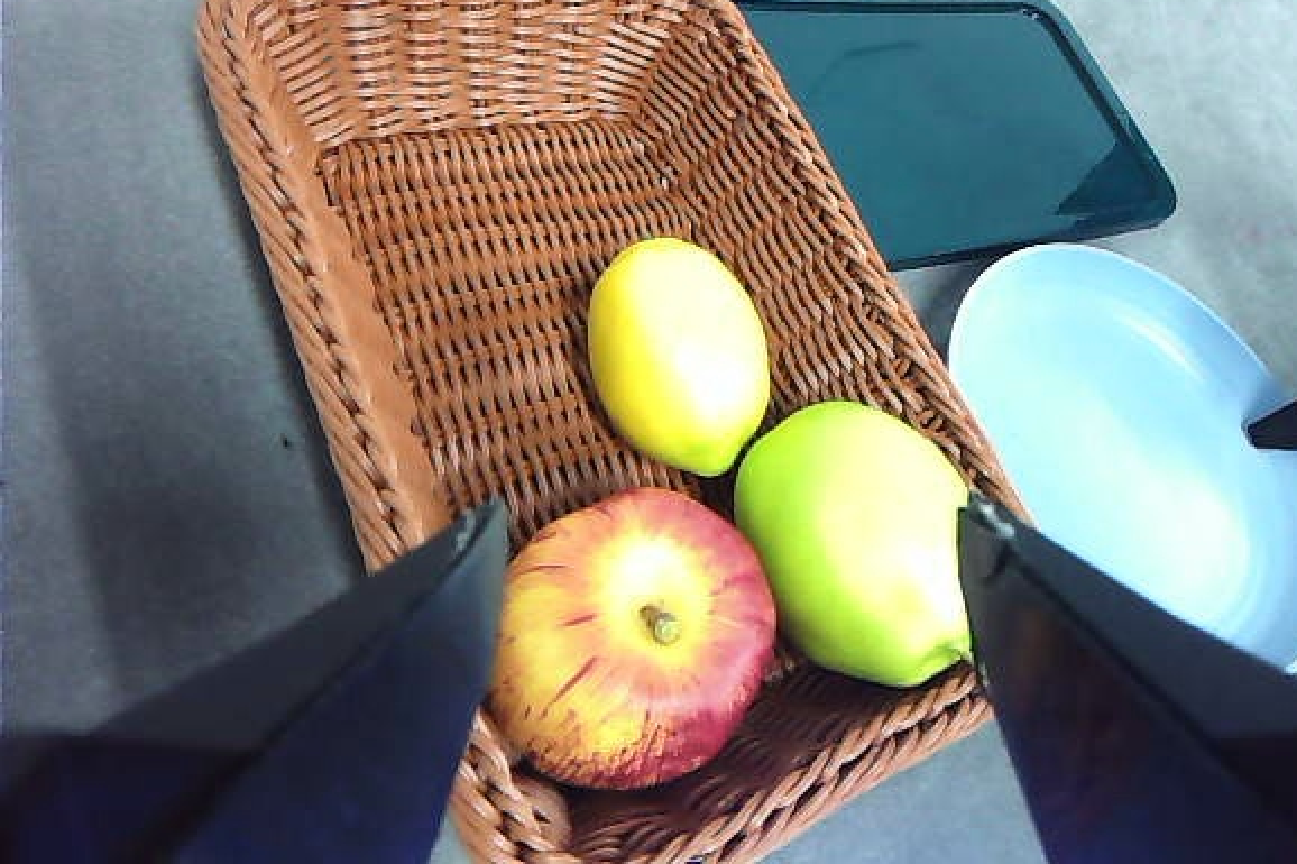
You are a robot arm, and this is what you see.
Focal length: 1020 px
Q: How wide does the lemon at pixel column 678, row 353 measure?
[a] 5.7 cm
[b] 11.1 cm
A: a
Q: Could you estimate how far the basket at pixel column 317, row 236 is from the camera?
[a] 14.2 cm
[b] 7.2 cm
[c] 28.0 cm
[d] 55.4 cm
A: c
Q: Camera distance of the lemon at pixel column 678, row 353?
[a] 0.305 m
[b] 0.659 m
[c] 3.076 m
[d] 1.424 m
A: a
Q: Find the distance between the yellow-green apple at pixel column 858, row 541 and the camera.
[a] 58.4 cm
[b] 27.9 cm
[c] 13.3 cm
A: b
